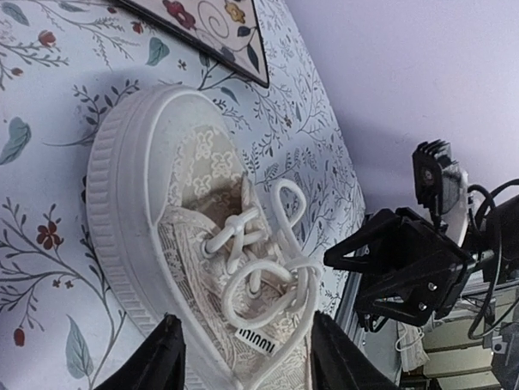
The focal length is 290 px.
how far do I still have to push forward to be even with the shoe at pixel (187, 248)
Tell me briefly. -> Approx. 3.5 cm.
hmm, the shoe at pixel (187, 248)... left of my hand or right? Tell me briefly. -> Easy: left.
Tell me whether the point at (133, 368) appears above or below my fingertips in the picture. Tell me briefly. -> The point at (133, 368) appears below the fingertips in the picture.
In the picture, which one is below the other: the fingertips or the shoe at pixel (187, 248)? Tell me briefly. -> The fingertips appear below the shoe at pixel (187, 248) in the picture.
